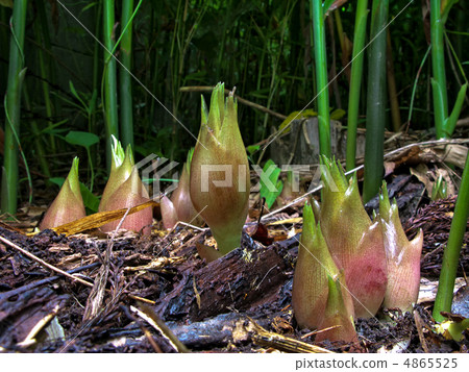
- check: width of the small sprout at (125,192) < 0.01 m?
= nope
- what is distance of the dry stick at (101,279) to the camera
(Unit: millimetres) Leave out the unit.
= 290
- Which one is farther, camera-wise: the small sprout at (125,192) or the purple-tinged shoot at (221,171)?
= small sprout
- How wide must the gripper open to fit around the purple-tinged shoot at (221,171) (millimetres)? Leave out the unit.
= 26
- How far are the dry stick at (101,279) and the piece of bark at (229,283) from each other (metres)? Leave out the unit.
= 0.055
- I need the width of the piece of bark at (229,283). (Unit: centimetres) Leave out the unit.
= 2.4
